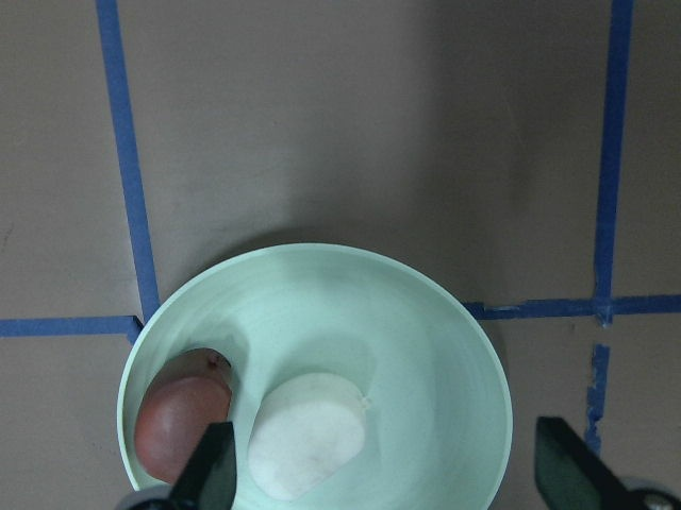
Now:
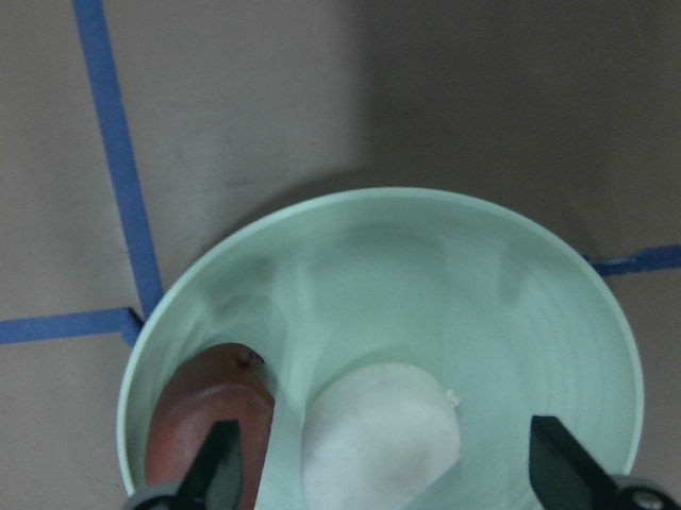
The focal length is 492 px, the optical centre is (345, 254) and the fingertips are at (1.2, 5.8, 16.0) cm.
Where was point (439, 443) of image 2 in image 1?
[348, 435]
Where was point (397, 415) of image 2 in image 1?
[319, 412]
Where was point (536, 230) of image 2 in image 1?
[438, 289]
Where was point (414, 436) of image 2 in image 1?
[329, 427]
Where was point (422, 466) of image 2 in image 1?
[334, 451]
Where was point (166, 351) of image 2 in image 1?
[157, 350]
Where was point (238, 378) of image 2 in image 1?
[207, 374]
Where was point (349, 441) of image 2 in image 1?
[281, 427]
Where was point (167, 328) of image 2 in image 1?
[158, 334]
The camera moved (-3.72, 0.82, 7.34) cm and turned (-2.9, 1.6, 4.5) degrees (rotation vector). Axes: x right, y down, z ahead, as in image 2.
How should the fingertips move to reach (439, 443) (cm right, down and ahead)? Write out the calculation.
In image 1: (348, 435)
Lens distortion: small
Corrected for the turn = (348, 435) rotated by (2.9, -1.6, -4.5) degrees = (347, 407)
Disparity in x = 347 − 439 = -92 px
Pixels from centre = 347 − 345 = 2 px
Depth = (focal length × move right − pixels from centre × move ahead) / disparity = (492 × (-3.72) − 2 × 7.34) / (-92) = (-1830.24 − 14.68) / (-92) = -1844.92 / (-92) = 20.1 cm
Right of the camera = (x − centre x) × depth / focal length = (439 − 345) × 20.1 / 492 = 3.8 cm
Down from the camera = (y − centre y) × depth / focal length = (443 − 254) × 20.1 / 492 = 7.7 cm
Offset = (right, down, depth) − fingertips = (3.8, 7.7, 20.1) − (1.2, 5.8, 16.0) = (2.6, 1.9, 4.1) cm
If I closed now, would that point be between the fingertips? no
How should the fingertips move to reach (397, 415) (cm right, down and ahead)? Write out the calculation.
In image 1: (319, 412)
Lens distortion: small
Corrected for the turn = (319, 412) rotated by (2.9, -1.6, -4.5) degrees = (317, 387)
Disparity in x = 317 − 397 = -80 px
Pixels from centre = 317 − 345 = -28 px
Depth = (focal length × move right − pixels from centre × move ahead) / disparity = (492 × (-3.72) − (-28) × 7.34) / (-80) = (-1830.24 − (-205.52)) / (-80) = -1624.72 / (-80) = 20.3 cm
Right of the camera = (x − centre x) × depth / focal length = (397 − 345) × 20.3 / 492 = 2.1 cm
Down from the camera = (y − centre y) × depth / focal length = (415 − 254) × 20.3 / 492 = 6.6 cm
Offset = (right, down, depth) − fingertips = (2.1, 6.6, 20.3) − (1.2, 5.8, 16.0) = (0.9, 0.8, 4.3) cm
If I closed now, would that point be between the fingertips? no
